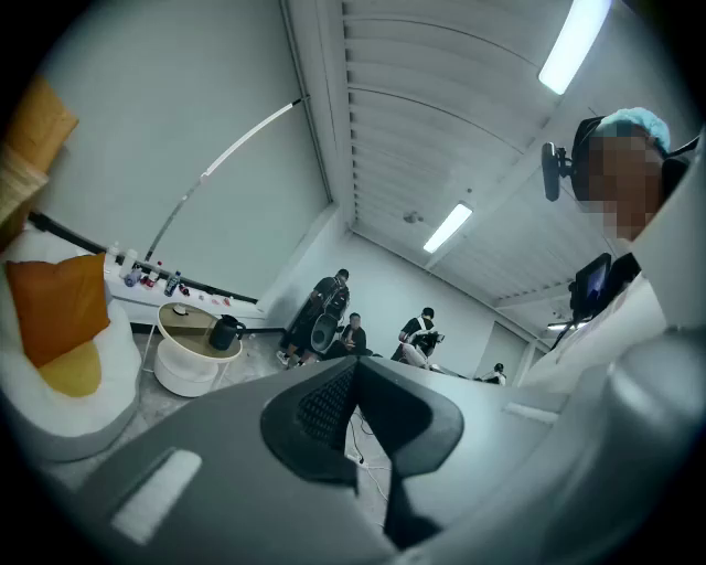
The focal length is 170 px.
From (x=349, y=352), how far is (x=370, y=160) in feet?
9.629

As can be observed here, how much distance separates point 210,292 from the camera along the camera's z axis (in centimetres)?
151.3

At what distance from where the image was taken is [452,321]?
10.360 ft

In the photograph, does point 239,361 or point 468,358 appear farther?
point 468,358

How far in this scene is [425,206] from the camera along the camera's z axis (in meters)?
2.242

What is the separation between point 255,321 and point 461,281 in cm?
396.2

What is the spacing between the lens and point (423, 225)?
2613 millimetres

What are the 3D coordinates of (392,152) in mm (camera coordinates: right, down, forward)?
(461, -1522, 1731)

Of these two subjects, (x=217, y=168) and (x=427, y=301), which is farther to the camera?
(x=427, y=301)

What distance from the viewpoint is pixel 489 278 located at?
270.5 cm

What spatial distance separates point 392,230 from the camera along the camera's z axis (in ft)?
10.562

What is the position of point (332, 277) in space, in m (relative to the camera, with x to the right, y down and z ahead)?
(-0.308, 0.002, 2.341)

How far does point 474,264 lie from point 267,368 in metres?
3.621

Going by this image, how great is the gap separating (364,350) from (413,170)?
2826mm

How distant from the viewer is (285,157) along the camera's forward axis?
1.500 meters

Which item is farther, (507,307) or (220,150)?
(507,307)

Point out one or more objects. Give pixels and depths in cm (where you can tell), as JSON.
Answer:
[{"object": "black teapot", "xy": [226, 330], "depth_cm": 80.4}, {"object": "round side table", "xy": [182, 323]}, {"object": "white seat", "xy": [66, 425]}, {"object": "teal cap", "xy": [631, 120]}, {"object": "orange cushion", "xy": [53, 305]}, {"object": "yellow cushion", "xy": [74, 371]}]

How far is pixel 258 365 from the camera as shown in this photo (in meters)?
1.650
